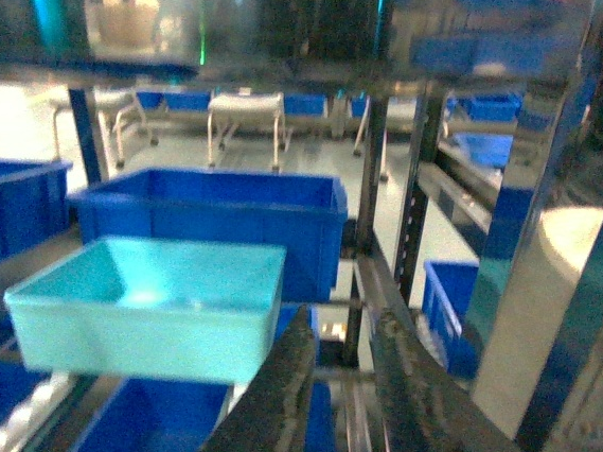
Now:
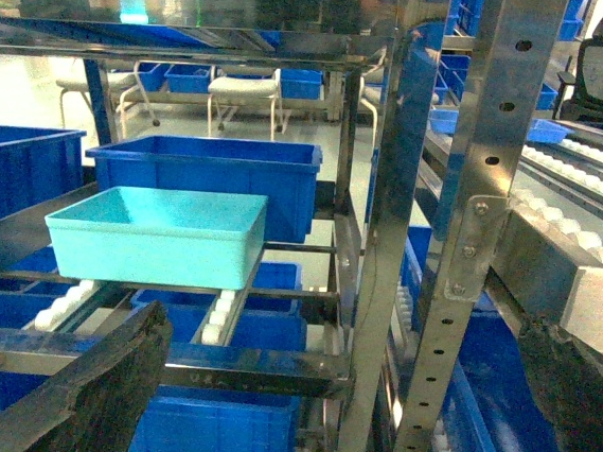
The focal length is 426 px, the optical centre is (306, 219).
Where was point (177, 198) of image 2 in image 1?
[175, 254]
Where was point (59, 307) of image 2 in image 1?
[19, 421]
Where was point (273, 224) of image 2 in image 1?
[292, 280]
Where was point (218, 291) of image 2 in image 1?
[230, 384]
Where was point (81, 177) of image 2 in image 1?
[66, 215]
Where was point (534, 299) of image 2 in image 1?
out of view
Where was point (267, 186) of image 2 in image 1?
[284, 235]
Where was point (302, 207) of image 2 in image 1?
[326, 261]
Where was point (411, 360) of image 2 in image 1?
out of view
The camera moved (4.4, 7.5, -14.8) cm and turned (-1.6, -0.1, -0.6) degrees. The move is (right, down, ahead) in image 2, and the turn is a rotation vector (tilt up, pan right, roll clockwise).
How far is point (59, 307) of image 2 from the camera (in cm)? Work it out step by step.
Same point in image 1: (19, 421)
Lens distortion: small
With the camera's turn undone = (19, 421) rotated by (1.6, 0.1, 0.6) degrees = (22, 403)
Disparity in y = 403 - 307 = 96 px
Pixels from centre = 403 - 219 = 184 px
Depth = (focal length * move down - pixels from centre * move ahead) / disparity = (426 * 7.5 - 184 * (-14.8)) / 96 = (3195 - (-2723.2)) / 96 = 5918.2 / 96 = 61.6 cm
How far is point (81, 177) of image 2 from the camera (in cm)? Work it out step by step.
Same point in image 1: (66, 215)
Lens distortion: small
With the camera's turn undone = (66, 215) rotated by (1.6, 0.1, 0.6) degrees = (67, 201)
Disparity in y = 201 - 177 = 24 px
Pixels from centre = 201 - 219 = -18 px
Depth = (focal length * move down - pixels from centre * move ahead) / disparity = (426 * 7.5 - (-18) * (-14.8)) / 24 = (3195 - 266.4) / 24 = 2928.6 / 24 = 122.0 cm
